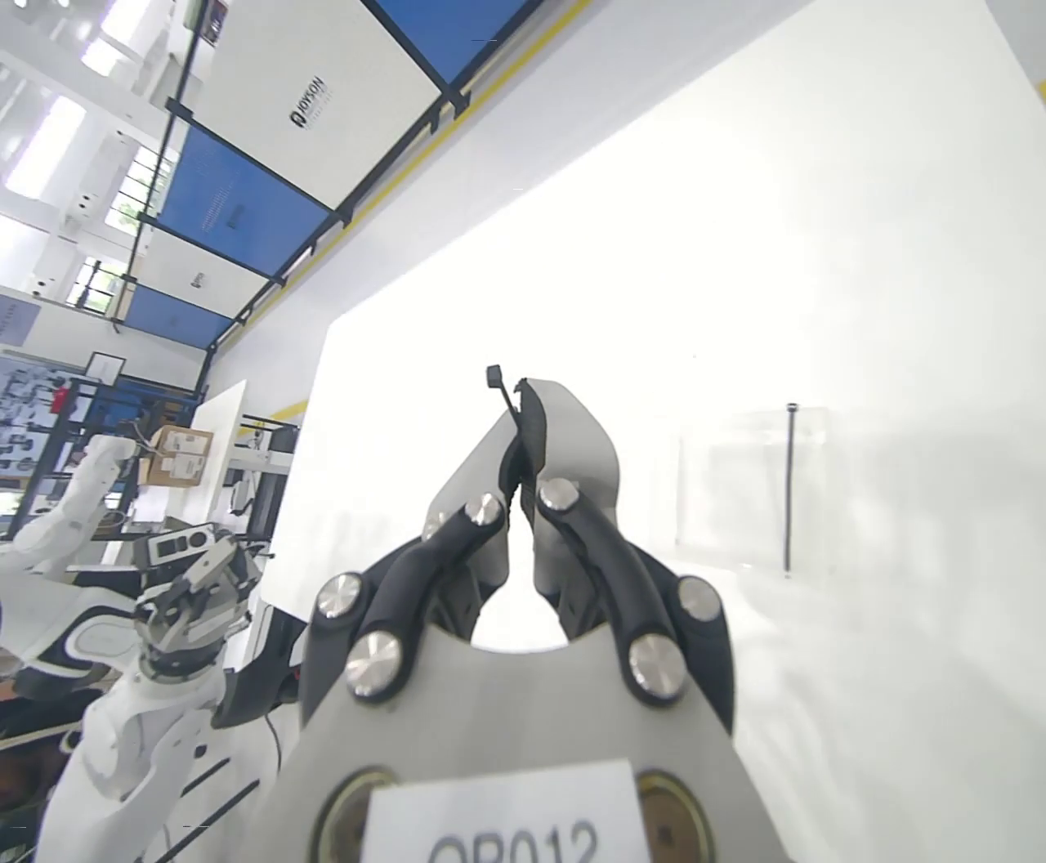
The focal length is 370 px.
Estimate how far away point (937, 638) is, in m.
0.177
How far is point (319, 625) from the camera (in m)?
0.066
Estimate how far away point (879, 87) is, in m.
0.262
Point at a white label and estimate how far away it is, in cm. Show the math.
Pixel: (499, 816)
Edge pixels: (368, 811), (640, 811)
Size in the image = 640 - 368 = 272 px
Physical size ≈ 3.3 cm
Distance = focal length * physical size / size in the image = 370 * 3.3 / 272 = 4.5 cm
